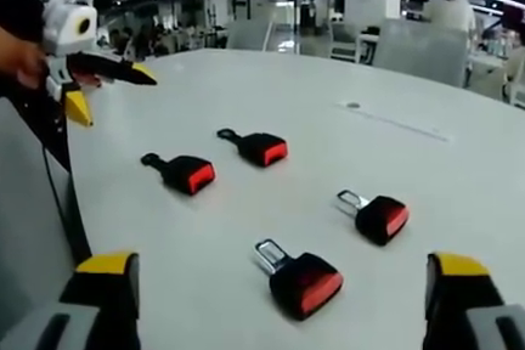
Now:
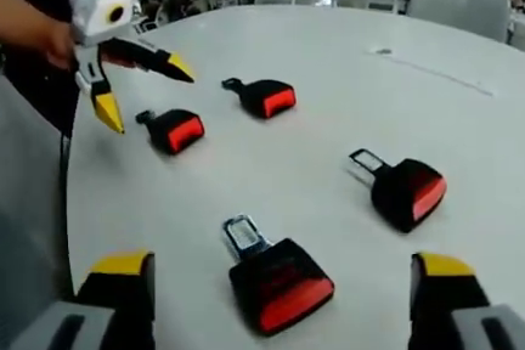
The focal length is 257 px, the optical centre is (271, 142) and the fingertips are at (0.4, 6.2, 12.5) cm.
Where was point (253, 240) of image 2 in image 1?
[279, 255]
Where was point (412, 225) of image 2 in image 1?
[386, 240]
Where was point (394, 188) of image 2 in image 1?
[372, 216]
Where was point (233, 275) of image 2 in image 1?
[272, 280]
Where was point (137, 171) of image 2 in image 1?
[159, 209]
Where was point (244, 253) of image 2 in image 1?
[276, 264]
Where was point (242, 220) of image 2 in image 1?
[268, 242]
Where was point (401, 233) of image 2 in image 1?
[379, 246]
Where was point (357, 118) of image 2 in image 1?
[336, 164]
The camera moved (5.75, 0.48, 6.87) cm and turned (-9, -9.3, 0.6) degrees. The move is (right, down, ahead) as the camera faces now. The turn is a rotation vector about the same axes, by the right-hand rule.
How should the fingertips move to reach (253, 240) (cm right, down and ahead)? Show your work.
Same point in image 1: (279, 255)
Lens distortion: small
Corrected for the turn = (279, 255) rotated by (9, 9.3, -0.6) degrees = (321, 211)
Disparity in x = 321 - 253 = 68 px
Pixels from centre = 321 - 271 = 50 px
Depth = (focal length * move right - pixels from centre * move ahead) / disparity = (257 * 5.75 - 50 * 6.87) / 68 = (1477.75 - 343.5) / 68 = 1134.25 / 68 = 16.7 cm
Right of the camera ~ -1.2 cm
Down from the camera ~ 6.7 cm
From the fingertips = (right, down, depth) - fingertips = (-1.2, 6.7, 16.7) - (0.4, 6.2, 12.5) = (-1.6, 0.5, 4.2) cm
Between the fingers? no
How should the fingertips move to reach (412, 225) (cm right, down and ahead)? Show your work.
Same point in image 1: (386, 240)
Lens distortion: too large to triangulate
Estimated depth ~ 15.3 cm
Right of the camera ~ 9.9 cm
Down from the camera ~ 5.8 cm
From the fingertips = (right, down, depth) - fingertips = (9.9, 5.8, 15.3) - (0.4, 6.2, 12.5) = (9.5, -0.4, 2.8) cm
Between the fingers? no
